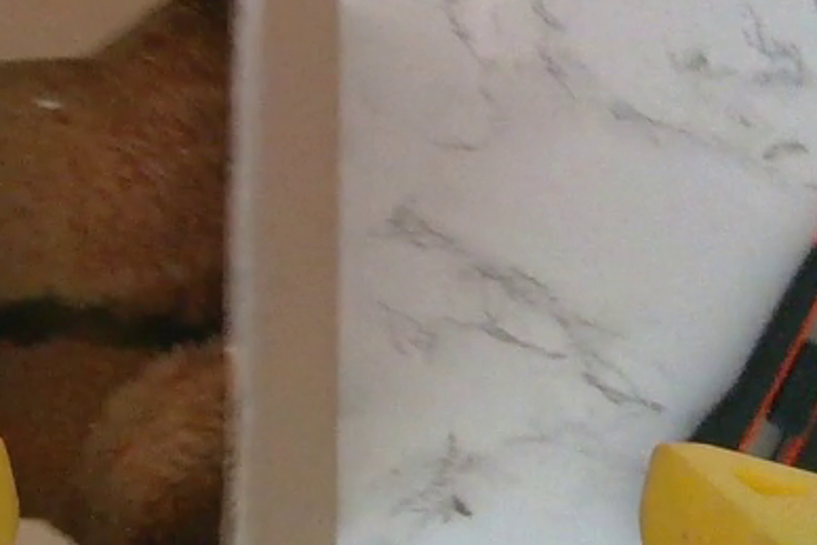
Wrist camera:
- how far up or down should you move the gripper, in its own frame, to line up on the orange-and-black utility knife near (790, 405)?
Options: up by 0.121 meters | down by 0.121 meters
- down by 0.121 meters
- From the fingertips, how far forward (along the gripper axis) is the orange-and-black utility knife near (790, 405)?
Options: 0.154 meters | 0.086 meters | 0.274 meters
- 0.154 meters
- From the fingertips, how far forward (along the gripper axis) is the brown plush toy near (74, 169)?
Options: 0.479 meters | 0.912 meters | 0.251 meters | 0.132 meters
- 0.132 meters
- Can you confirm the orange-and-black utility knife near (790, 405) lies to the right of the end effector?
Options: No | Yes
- Yes
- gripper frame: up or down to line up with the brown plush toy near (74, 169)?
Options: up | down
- down
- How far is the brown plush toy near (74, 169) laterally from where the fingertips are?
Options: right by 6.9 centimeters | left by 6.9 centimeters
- left by 6.9 centimeters
